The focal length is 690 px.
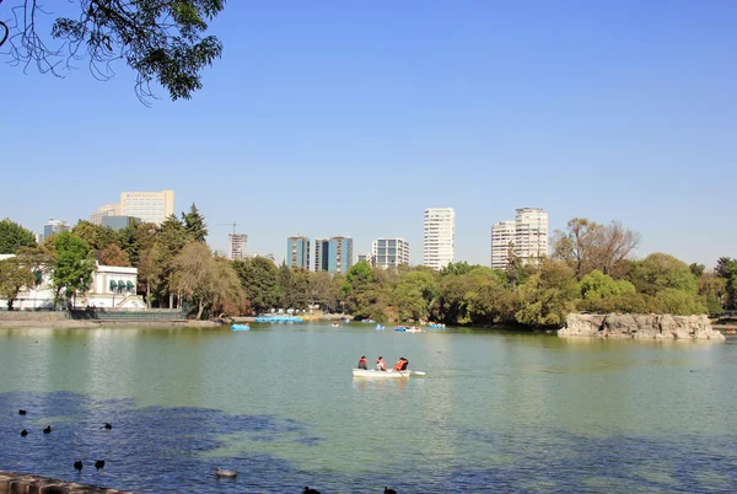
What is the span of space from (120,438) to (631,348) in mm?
47756

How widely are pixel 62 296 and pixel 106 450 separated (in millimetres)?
64185

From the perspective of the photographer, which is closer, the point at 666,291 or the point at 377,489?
the point at 377,489

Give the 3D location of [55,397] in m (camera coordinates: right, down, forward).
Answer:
(-11.09, 5.34, 24.59)

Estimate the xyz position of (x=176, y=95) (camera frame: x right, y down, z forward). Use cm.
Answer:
(-334, -263, 1204)

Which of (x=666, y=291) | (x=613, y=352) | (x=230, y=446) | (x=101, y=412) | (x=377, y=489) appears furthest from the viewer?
(x=666, y=291)

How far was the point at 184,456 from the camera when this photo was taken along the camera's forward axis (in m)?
16.6

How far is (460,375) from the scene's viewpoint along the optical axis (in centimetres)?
3556

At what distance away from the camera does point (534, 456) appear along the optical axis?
1755 centimetres

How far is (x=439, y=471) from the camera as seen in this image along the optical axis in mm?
15906

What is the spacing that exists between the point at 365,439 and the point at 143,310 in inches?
2599

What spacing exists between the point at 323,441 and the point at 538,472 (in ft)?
19.0

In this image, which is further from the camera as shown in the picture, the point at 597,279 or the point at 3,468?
the point at 597,279

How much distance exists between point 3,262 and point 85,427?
58.0m

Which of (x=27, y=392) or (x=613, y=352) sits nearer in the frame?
(x=27, y=392)

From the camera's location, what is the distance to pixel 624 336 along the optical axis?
238ft

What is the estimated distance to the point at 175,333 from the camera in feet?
214

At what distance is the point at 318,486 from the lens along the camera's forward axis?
14.4m

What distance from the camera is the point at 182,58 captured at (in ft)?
38.9

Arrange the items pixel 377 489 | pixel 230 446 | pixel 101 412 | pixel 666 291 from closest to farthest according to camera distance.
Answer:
pixel 377 489 → pixel 230 446 → pixel 101 412 → pixel 666 291

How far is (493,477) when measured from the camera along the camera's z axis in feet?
50.7

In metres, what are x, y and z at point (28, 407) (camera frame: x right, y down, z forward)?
(-10.92, 5.15, 22.28)

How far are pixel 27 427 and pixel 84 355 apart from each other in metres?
22.2
